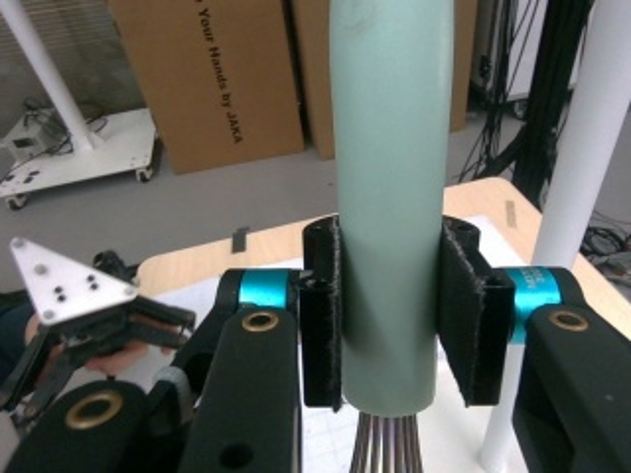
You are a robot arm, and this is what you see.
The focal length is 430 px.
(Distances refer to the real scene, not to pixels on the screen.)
Please give distance of the point at [302, 127] from the point at [298, 192]. A rough figure will do. Reply in plain English. -> I get 0.4 m.
Roughly how far is the point at [267, 75] from the point at [523, 213] in the actual scene? A rough figure will do. Reply in plain English. -> Straight line: 1.4 m.
The point at [267, 75] farther than the point at [523, 213] by? A rough figure will do. Reply in plain English. -> 1.2 m.
How far does the point at [298, 192] lie from the point of view of this shot? A rough figure will do. Reply in plain English. -> Estimated at 1.8 m.
